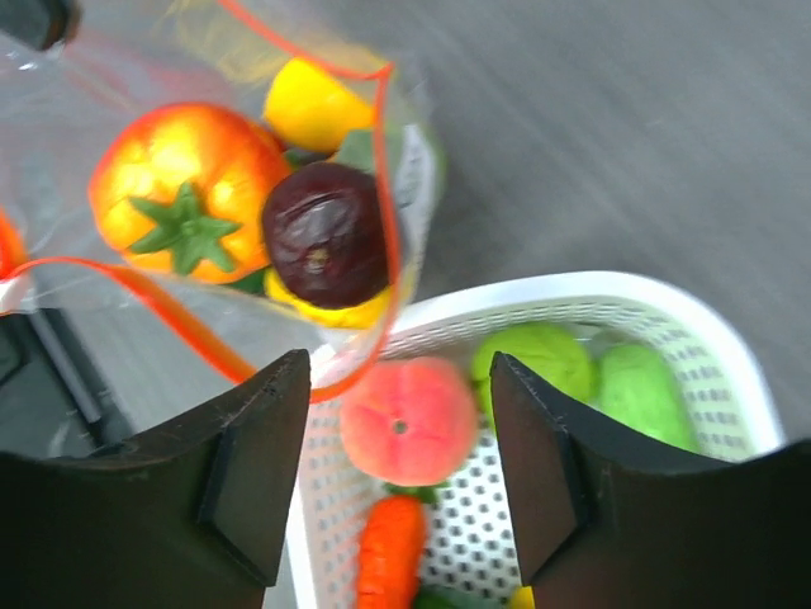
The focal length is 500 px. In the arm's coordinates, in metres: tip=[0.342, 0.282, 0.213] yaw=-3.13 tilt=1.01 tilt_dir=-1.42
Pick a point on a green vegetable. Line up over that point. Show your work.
Green vegetable: pixel (640, 396)
Spot straight below the gripper: (453, 364)
Gap right in the picture ≈ 0.099 m
Gap up in the picture ≈ -0.017 m
Picture right, in the arm's axes = (cos(yaw), sin(yaw)) = (cos(-3.13), sin(-3.13)) = (-1.000, -0.012)
Picture up, in the arm's axes = (-sin(yaw), cos(yaw)) = (0.012, -1.000)
Move = gap right · picture right + gap up · picture up = 0.099 · (-1.000, -0.012) + (-0.017) · (0.012, -1.000) = (-0.099, 0.016) m
Goal = tip + move = (0.342, 0.282) + (-0.099, 0.016) = (0.243, 0.298) m
Length of the move = √((-0.099)² + 0.016²) = 0.100 m
Already lined up (within 0.02 m)? 0.100 ≥ 0.02, so no
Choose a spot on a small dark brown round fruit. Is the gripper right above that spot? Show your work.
Small dark brown round fruit: pixel (325, 240)
Spot straight below the gripper: (453, 364)
Gap right in the picture ≈ -0.023 m
Gap up in the picture ≈ 0.037 m
Picture right, in the arm's axes = (cos(yaw), sin(yaw)) = (cos(-3.13), sin(-3.13)) = (-1.000, -0.012)
Picture up, in the arm's axes = (-sin(yaw), cos(yaw)) = (0.012, -1.000)
Move = gap right · picture right + gap up · picture up = -0.023 · (-1.000, -0.012) + 0.037 · (0.012, -1.000) = (0.023, -0.037) m
Goal = tip + move = (0.342, 0.282) + (0.023, -0.037) = (0.365, 0.245) m
Length of the move = √(0.023² + (-0.037)²) = 0.044 m
Lined up (within 0.02 m)? 0.044 ≥ 0.02, so no
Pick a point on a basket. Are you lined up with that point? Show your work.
Basket: pixel (469, 557)
Spot straight below the gripper: (453, 364)
Gap right in the picture ≈ 0.003 m
Gap up in the picture ≈ -0.124 m
Picture right, in the arm's axes = (cos(yaw), sin(yaw)) = (cos(-3.13), sin(-3.13)) = (-1.000, -0.012)
Picture up, in the arm's axes = (-sin(yaw), cos(yaw)) = (0.012, -1.000)
Move = gap right · picture right + gap up · picture up = 0.003 · (-1.000, -0.012) + (-0.124) · (0.012, -1.000) = (-0.004, 0.124) m
Goal = tip + move = (0.342, 0.282) + (-0.004, 0.124) = (0.338, 0.406) m
Length of the move = √((-0.004)² + 0.124²) = 0.124 m
Lined up (within 0.02 m)? 0.124 ≥ 0.02, so no
